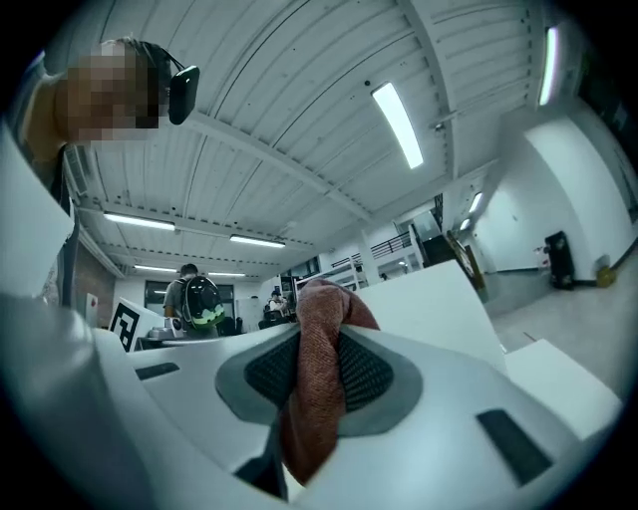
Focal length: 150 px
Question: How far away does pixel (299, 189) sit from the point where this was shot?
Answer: ~2.373 m

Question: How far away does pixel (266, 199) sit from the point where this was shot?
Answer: ~2.435 m

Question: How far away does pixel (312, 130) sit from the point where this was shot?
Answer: ~1.477 m

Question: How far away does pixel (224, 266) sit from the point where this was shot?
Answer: ~4.183 m

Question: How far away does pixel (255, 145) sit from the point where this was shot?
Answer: ~1.372 m

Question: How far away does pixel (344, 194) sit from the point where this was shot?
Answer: ~2.661 m

